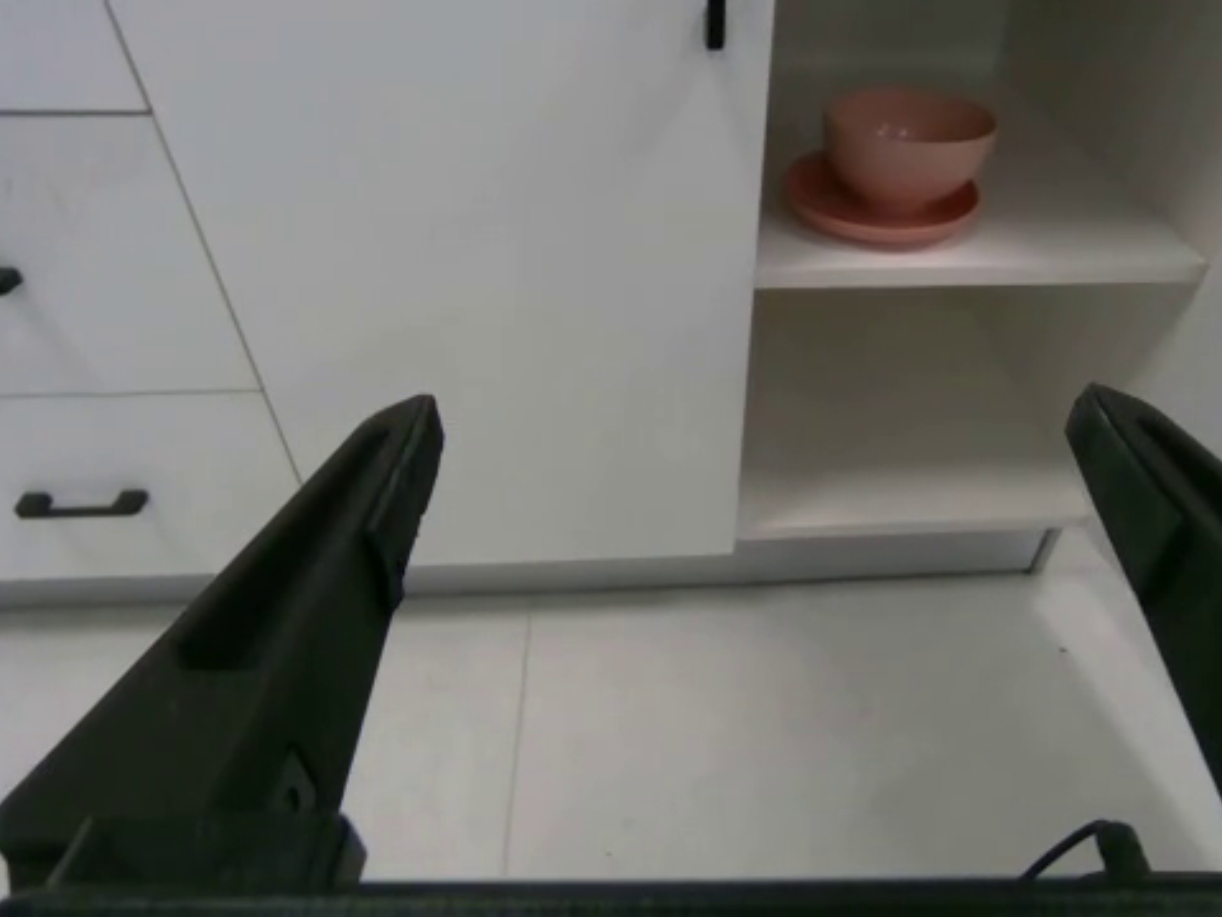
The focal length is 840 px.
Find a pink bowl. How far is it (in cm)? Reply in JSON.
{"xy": [899, 166], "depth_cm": 65.2}
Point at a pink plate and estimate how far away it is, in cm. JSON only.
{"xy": [826, 205], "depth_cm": 68.4}
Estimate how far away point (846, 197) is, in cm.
69.7
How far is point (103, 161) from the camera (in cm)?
53.2
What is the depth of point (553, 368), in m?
0.651
